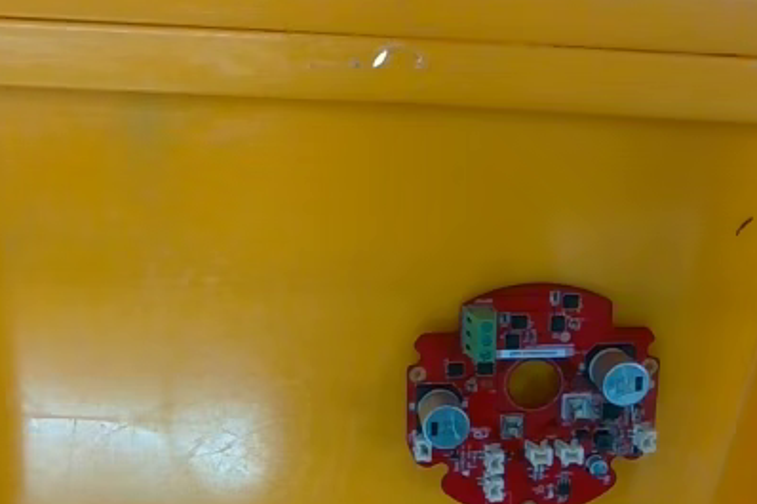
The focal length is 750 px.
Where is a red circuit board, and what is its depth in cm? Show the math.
Pixel: (554, 347)
Opposite edges: (407, 400), (655, 400)
Span in pixels = 655 − 407 = 248 px
Real span ≈ 9.0 cm
Depth = focal length × real span ÷ span in pixels = 750 × 9.0 ÷ 248 = 27.2 cm
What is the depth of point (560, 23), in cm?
16.7
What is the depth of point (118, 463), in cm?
28.7
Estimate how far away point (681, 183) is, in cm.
24.9
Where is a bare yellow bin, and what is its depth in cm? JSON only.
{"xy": [196, 58], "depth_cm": 17.0}
